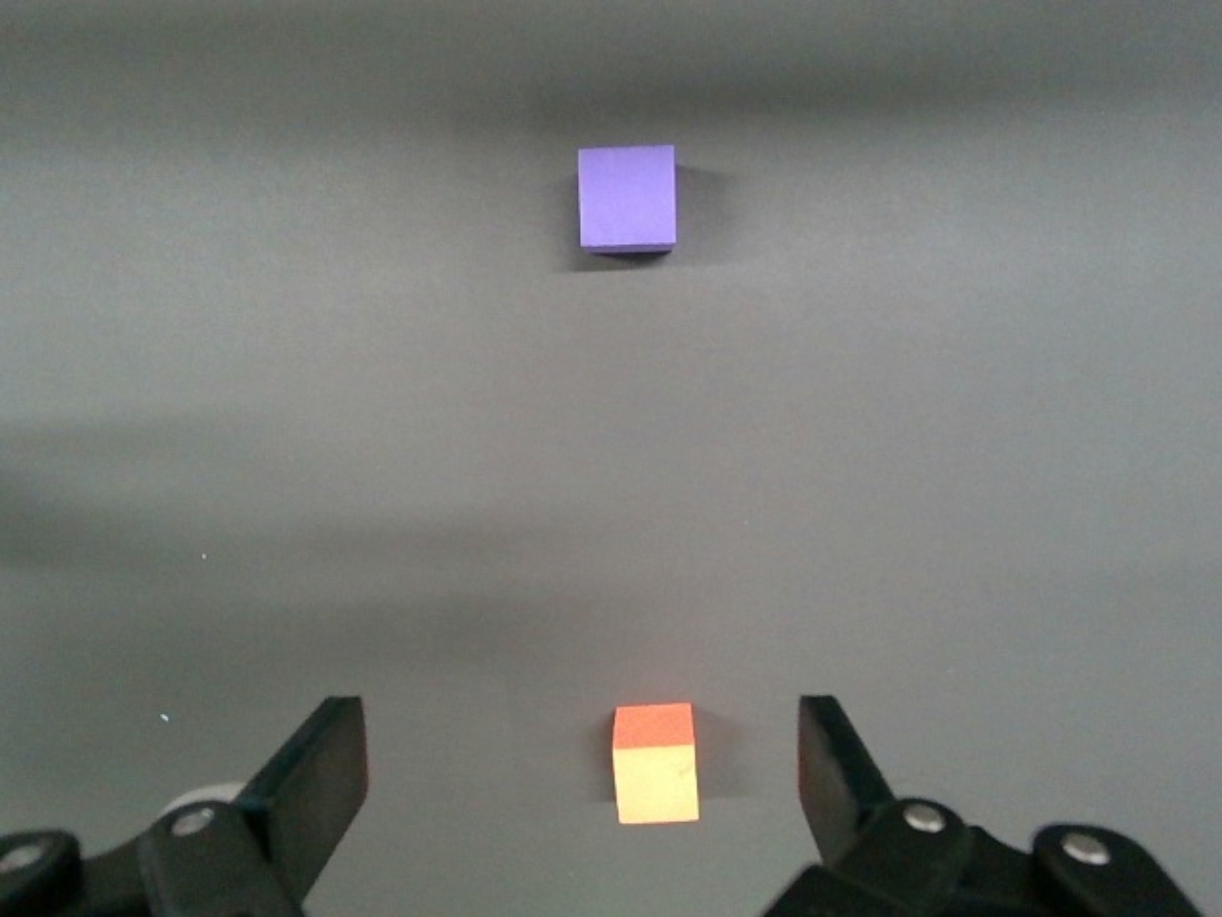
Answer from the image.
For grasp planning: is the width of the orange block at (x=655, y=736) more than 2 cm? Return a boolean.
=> true
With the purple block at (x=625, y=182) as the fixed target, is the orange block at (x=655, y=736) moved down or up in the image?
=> up
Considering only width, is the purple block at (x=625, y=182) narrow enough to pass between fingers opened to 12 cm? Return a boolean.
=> true
